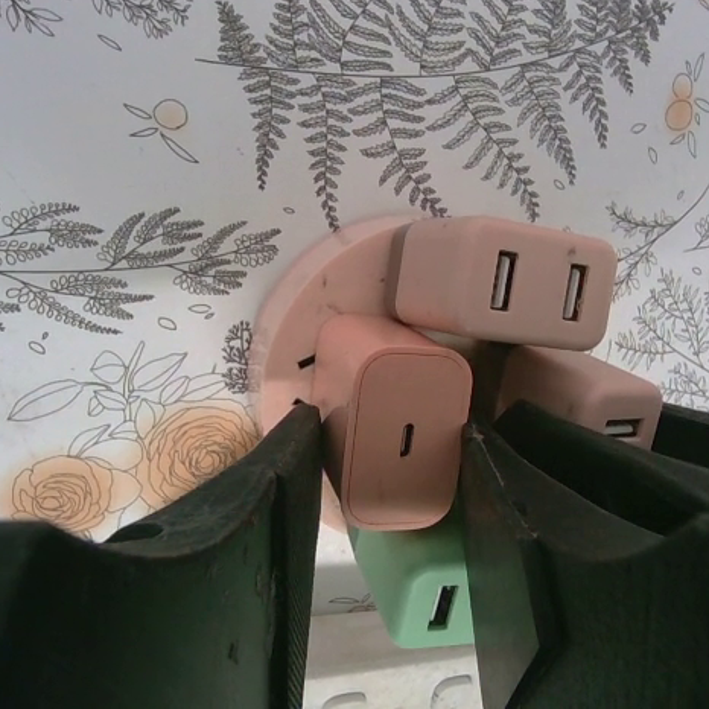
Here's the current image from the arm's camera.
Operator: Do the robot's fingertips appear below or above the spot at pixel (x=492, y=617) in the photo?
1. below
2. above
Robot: 2
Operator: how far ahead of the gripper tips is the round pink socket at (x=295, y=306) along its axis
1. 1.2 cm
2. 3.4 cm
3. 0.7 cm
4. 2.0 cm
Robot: 2
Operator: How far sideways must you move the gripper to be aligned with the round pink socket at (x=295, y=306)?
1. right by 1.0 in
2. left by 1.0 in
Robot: 2
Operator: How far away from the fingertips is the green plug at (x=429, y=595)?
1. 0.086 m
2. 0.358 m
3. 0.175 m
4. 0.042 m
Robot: 4
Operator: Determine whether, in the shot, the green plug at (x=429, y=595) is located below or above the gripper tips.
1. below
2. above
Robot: 1
